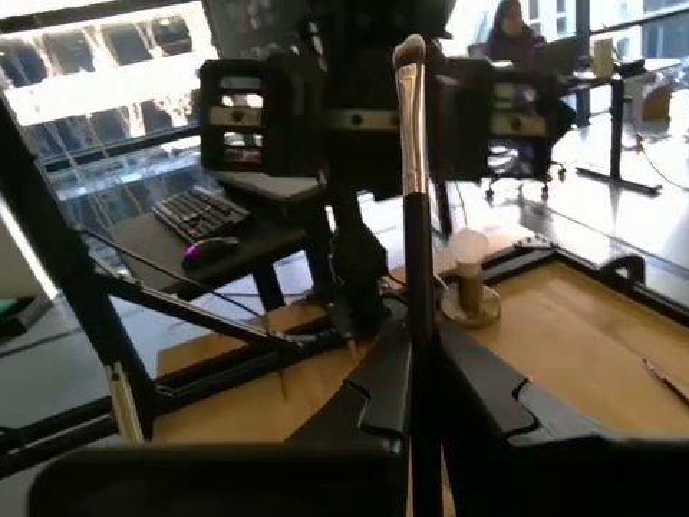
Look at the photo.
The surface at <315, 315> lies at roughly 84 centimeters from the camera.
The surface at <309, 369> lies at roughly 71 centimeters from the camera.
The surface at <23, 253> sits 323 centimeters from the camera.
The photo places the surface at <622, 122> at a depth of 294 centimeters.
